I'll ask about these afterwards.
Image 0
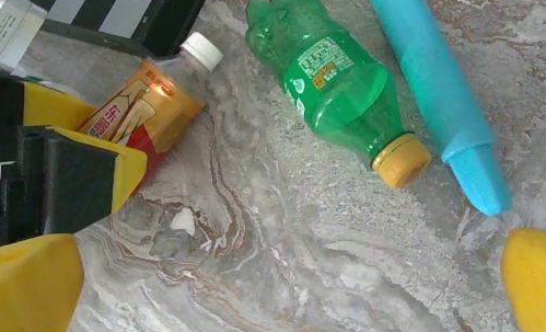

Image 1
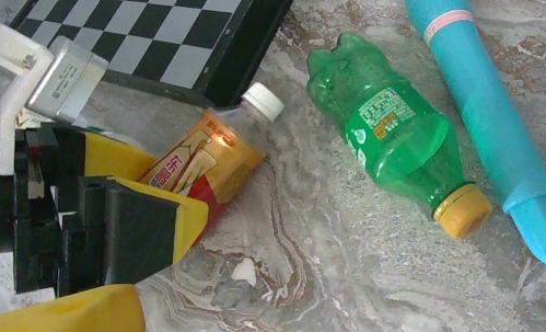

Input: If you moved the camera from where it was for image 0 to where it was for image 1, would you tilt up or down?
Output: up
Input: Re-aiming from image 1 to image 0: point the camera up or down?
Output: down
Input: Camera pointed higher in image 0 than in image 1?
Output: no
